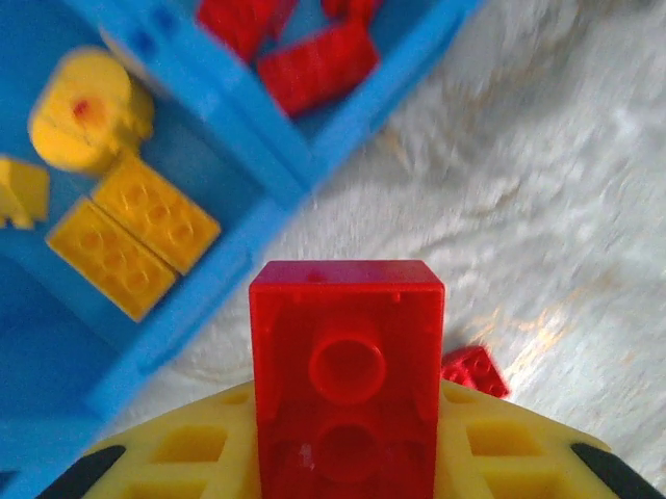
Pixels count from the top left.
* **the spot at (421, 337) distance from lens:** 6.5 centimeters.
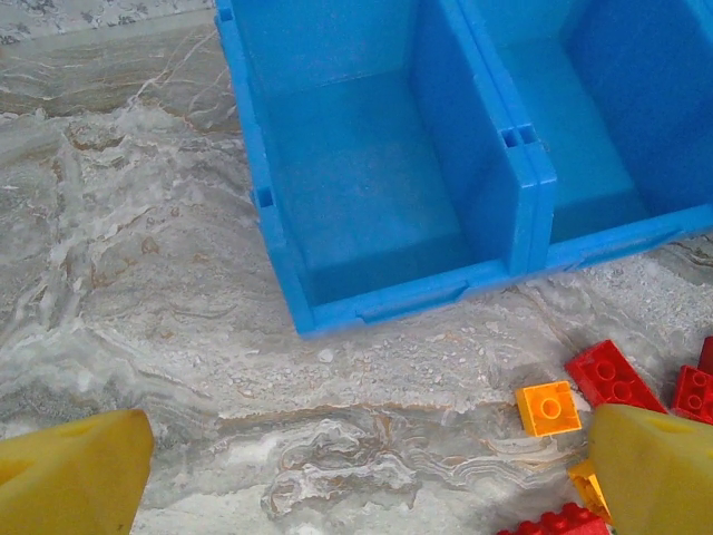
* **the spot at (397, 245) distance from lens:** 34.5 centimeters.
